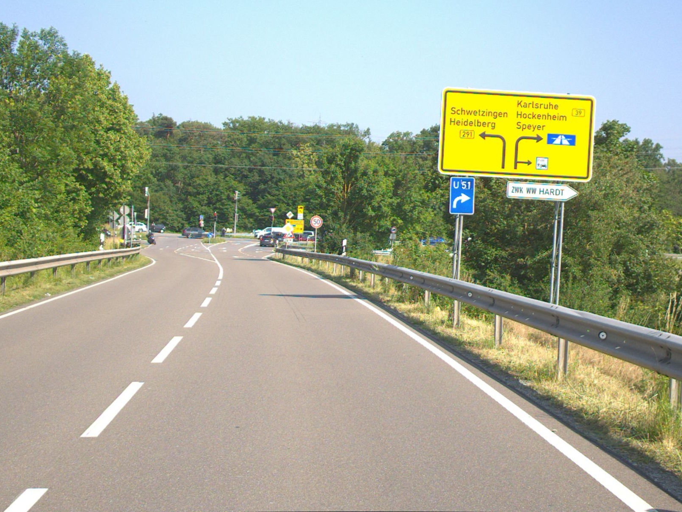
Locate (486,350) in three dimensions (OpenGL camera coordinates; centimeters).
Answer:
(179, -116, -1802)

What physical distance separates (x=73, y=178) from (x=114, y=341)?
45.9 metres

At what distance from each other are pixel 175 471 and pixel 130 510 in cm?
119

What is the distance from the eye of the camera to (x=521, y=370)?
15297 millimetres

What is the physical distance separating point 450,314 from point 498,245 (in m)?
17.4

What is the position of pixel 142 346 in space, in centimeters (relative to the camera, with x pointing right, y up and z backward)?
(-252, -114, -1863)

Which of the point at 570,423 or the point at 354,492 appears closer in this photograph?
the point at 354,492

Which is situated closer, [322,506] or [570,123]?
[322,506]

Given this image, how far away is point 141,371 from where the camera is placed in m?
15.5

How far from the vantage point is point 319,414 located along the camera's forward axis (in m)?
11.9

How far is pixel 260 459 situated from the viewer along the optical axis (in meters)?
9.61

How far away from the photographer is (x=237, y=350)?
18.0 m

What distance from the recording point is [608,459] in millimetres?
9607

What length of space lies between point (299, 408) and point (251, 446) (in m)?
2.21

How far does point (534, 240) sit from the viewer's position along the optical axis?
38747 mm

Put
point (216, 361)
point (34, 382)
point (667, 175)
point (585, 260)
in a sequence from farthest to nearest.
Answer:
point (667, 175) → point (585, 260) → point (216, 361) → point (34, 382)

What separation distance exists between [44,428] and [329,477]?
3.10 meters

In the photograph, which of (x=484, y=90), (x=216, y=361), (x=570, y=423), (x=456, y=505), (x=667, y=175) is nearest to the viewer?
(x=456, y=505)

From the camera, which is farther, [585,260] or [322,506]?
[585,260]

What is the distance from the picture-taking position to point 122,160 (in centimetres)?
7030

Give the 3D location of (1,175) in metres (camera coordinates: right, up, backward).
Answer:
(-10.31, 2.43, -44.40)

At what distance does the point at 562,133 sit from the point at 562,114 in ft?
1.30

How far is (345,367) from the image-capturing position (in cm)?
1596
